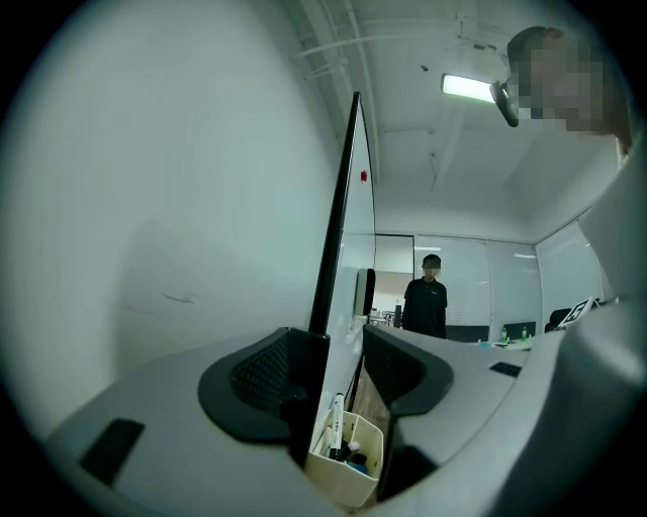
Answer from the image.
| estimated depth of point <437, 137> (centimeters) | 160 |
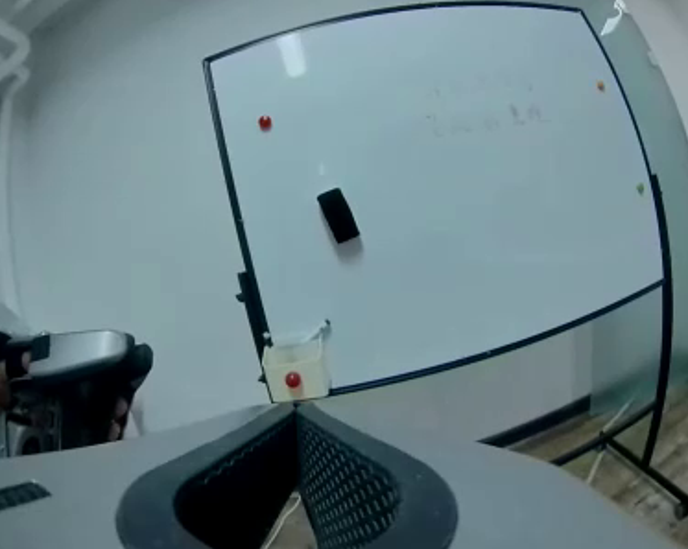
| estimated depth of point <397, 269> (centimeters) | 61 |
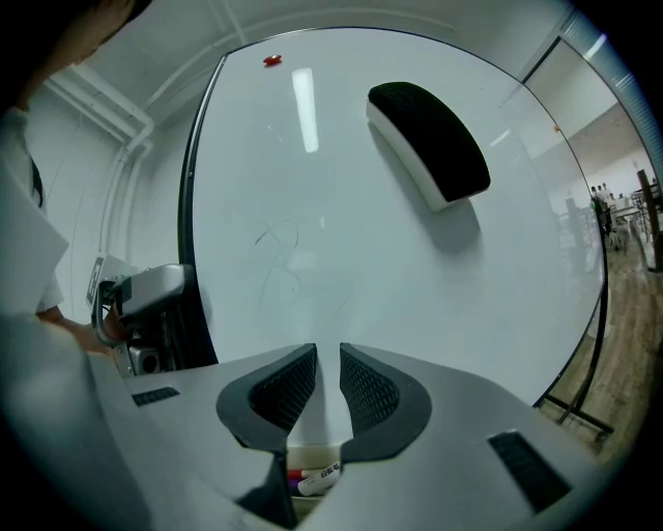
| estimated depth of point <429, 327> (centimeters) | 12 |
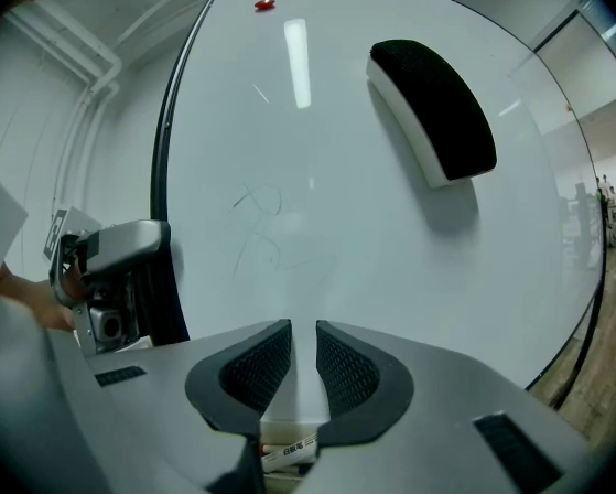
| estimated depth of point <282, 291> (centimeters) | 11 |
